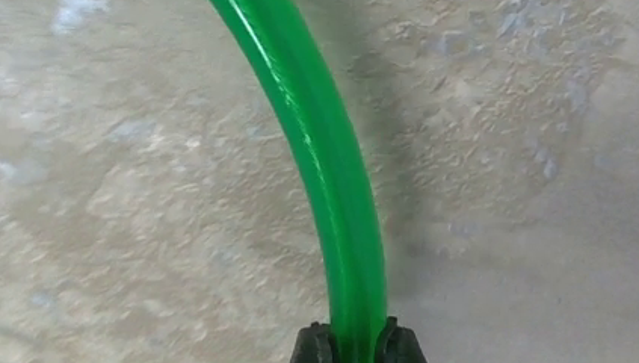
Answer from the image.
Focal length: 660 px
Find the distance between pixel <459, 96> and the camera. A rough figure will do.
14 cm
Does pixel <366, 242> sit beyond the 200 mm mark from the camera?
No
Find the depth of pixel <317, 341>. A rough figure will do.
13 cm
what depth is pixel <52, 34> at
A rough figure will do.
14 cm
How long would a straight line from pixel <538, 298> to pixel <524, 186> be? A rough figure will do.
3 cm
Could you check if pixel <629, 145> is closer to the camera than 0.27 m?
Yes
